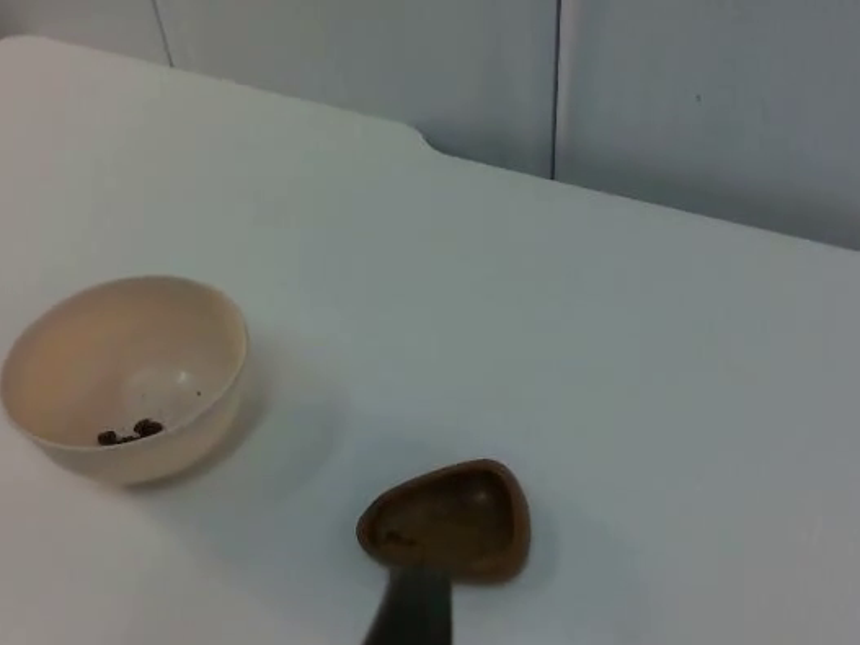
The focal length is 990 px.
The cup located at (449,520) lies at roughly 0.556 m from the camera.
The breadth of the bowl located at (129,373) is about 0.141 m.
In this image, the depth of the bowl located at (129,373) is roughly 0.659 m.
